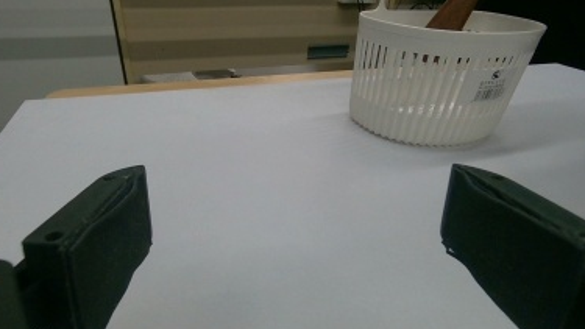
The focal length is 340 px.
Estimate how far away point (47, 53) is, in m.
1.209
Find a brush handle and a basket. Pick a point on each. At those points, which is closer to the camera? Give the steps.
Brush handle: at (460, 0), depth ≈ 31.2 cm
Basket: at (439, 80), depth ≈ 27.1 cm
Compare the depths: 27.1 < 31.2
Answer: basket
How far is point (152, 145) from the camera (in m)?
0.297
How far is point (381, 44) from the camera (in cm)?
28.5
